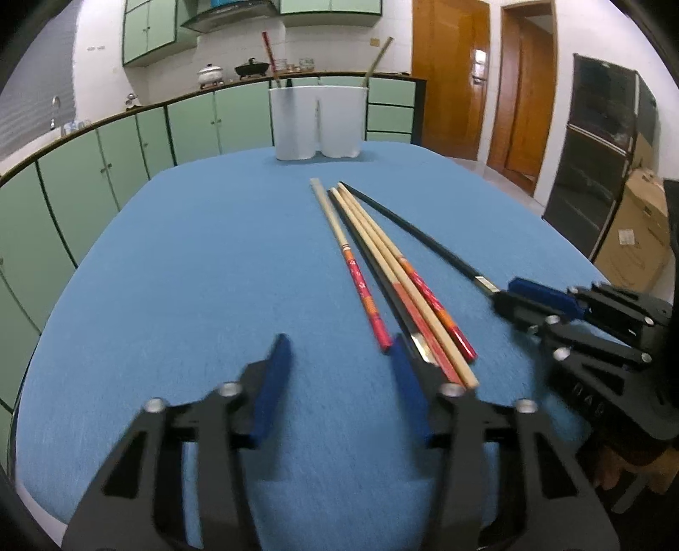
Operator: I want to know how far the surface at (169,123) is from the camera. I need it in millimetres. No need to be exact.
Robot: 1558
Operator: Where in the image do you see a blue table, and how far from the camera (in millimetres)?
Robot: (191,276), 168mm
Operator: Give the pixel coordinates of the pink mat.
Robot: Not in frame.
